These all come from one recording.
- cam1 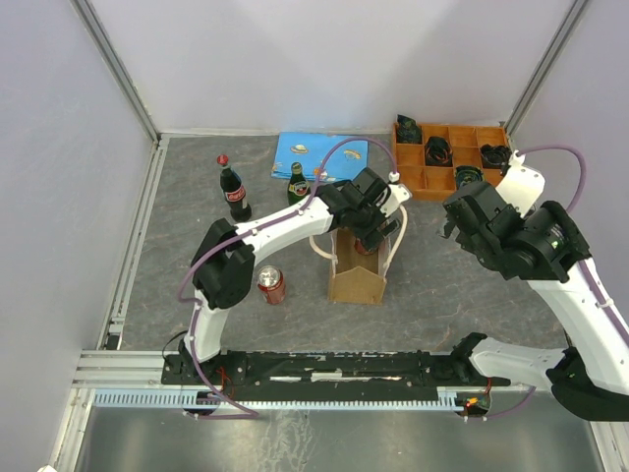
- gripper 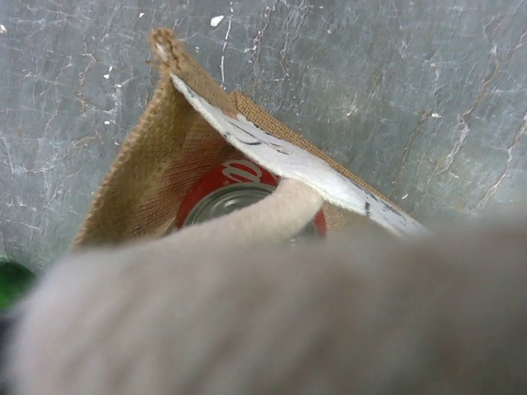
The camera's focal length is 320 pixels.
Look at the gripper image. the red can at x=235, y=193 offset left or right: Left 1.0 centimeters.
